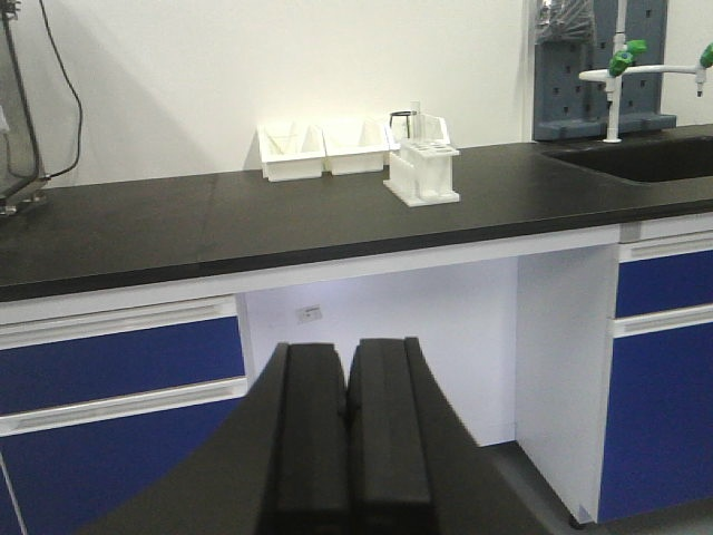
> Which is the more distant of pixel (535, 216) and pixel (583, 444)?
Pixel (583, 444), it's more distant.
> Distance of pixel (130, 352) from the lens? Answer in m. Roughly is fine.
That's 0.85 m.
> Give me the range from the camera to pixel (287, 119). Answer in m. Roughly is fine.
1.50 m or so.
